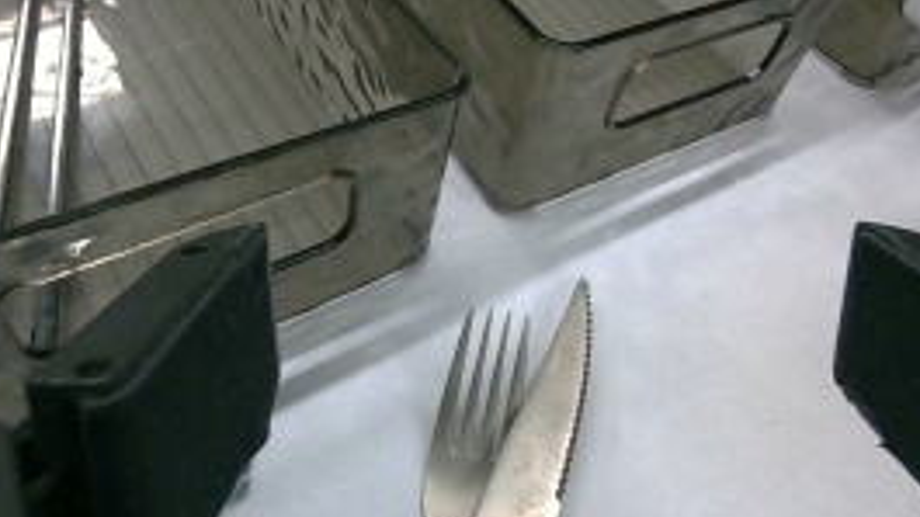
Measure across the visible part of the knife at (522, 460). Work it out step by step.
Real span: about 1.8 cm
Opposite edges: (500, 451), (564, 478)
Span in the image = sqrt((564 - 500)^2 + (478 - 451)^2) = 69 px
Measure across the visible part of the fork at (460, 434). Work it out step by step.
Real span: about 1.8 cm
Opposite edges: (436, 427), (496, 445)
Span in the image = sqrt((496 - 436)^2 + (445 - 427)^2) = 63 px
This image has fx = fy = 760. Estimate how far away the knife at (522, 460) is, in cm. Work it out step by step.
Distance from the camera = focal length * real span / span in the image = 760 * 1.8 / 69 = 19.8 cm
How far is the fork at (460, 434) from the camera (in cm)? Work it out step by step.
Distance from the camera = focal length * real span / span in the image = 760 * 1.8 / 63 = 21.7 cm
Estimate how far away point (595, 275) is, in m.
0.258
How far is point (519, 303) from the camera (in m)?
0.245
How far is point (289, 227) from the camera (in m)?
0.247
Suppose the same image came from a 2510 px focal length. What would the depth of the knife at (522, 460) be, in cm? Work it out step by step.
Distance from the camera = focal length * real span / span in the image = 2510 * 1.8 / 69 = 65.5 cm
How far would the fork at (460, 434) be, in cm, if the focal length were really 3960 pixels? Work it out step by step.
Distance from the camera = focal length * real span / span in the image = 3960 * 1.8 / 63 = 113.1 cm
